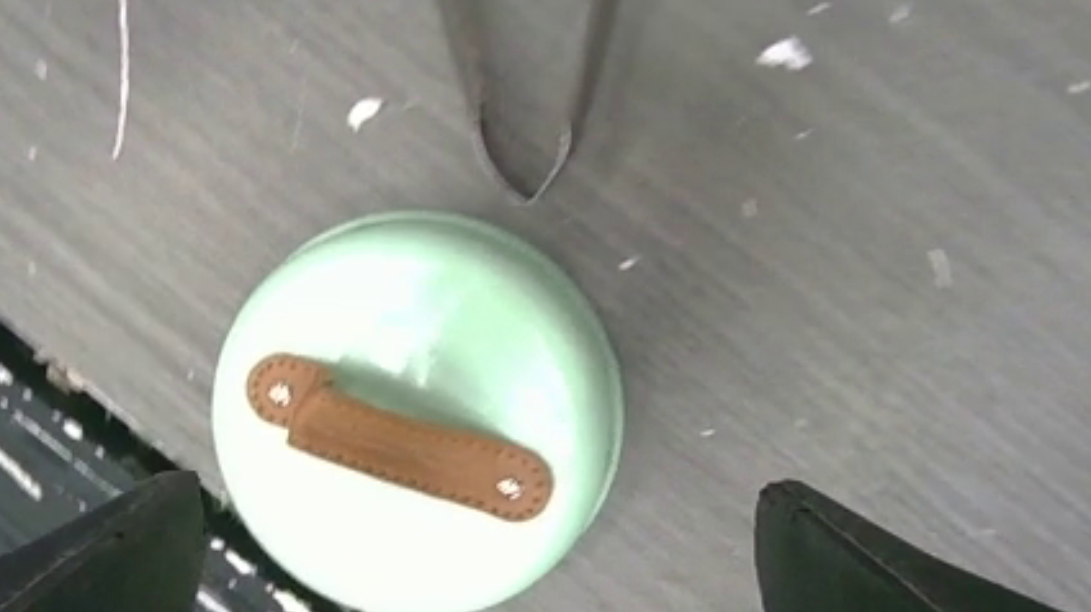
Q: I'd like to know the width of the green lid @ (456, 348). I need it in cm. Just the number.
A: 10.3
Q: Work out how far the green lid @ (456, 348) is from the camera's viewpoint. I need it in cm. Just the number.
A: 25.0
